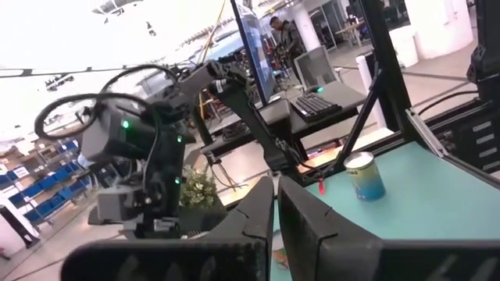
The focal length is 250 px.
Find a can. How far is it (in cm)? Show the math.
Position in the image: (360, 164)
Edges: (356, 153), (375, 200)
Size in pixels = √((375 - 356)² + (200 - 153)²) = 51 px
Physical size ≈ 11.8 cm
Distance from the camera = focal length · physical size / size in pixels = 250 · 11.8 / 51 = 57.8 cm
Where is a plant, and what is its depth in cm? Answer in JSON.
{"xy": [198, 191], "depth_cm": 65.8}
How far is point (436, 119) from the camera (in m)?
0.760
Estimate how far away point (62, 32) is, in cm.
380.0
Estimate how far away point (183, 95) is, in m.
0.380
